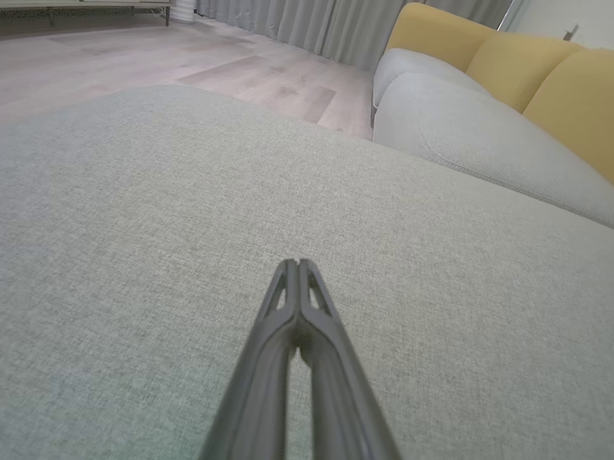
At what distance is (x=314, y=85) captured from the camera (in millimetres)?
2181

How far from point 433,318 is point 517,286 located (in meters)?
0.088

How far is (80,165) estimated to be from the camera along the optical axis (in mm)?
215

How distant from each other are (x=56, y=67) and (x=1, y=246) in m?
1.559

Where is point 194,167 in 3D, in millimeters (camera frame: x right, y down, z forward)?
(-87, -49, 242)

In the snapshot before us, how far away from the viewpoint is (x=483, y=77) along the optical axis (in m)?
2.015

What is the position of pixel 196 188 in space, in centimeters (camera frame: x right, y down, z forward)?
(-7.9, -3.0, 22.2)

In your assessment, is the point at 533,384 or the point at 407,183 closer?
the point at 533,384

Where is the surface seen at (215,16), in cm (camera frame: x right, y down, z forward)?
(-95.3, -223.6, 328.9)

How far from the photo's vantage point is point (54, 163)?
0.687 ft

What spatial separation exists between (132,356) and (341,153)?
0.272 m

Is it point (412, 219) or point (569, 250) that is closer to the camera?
point (412, 219)

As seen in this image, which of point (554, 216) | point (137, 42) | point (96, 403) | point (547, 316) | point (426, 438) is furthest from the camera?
point (137, 42)

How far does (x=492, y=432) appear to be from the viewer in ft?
0.470

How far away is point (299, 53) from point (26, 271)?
3359 millimetres

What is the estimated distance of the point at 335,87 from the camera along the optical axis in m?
2.314

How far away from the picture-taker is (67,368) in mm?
120

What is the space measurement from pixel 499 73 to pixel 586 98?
2.842 ft

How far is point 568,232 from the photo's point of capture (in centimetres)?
33.0

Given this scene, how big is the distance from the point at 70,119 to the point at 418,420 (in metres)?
0.345

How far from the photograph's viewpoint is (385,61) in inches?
84.86

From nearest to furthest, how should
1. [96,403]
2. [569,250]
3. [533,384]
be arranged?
1. [96,403]
2. [533,384]
3. [569,250]

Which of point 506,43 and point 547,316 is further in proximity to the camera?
point 506,43
